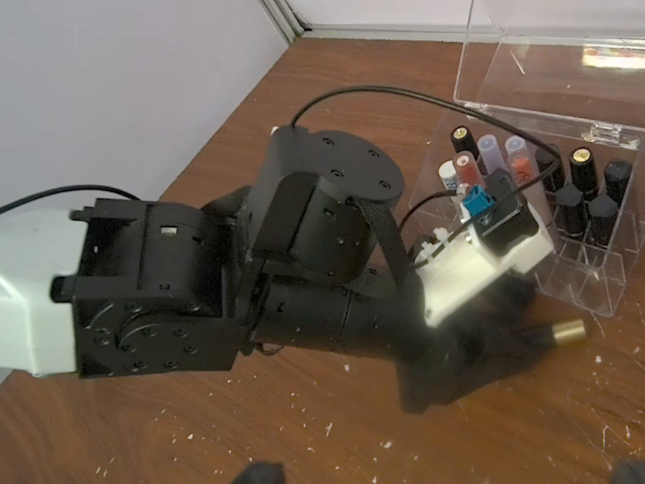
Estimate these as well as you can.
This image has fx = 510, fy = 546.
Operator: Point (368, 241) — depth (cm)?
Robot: Roughly 27.7 cm.
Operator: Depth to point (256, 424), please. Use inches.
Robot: Looks like 19.6 in.
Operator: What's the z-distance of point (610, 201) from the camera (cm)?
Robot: 34.4 cm or so.
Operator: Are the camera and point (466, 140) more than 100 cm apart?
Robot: no
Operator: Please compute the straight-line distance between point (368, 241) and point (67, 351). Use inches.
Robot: About 5.7 in, straight-line.
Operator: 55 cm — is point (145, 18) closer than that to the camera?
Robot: no
